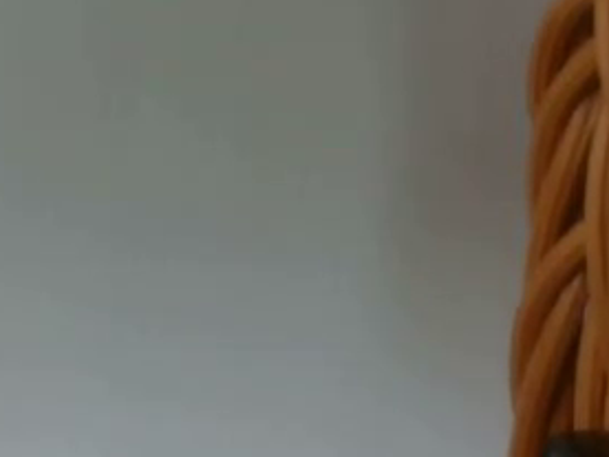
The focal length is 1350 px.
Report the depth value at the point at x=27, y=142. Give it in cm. 25.0 cm
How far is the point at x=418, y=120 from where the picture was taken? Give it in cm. 28.6 cm
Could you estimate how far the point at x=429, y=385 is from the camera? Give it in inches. 11.8 in
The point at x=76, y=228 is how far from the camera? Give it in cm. 25.8 cm
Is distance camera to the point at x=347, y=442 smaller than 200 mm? no
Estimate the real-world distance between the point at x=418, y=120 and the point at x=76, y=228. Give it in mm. 77 mm
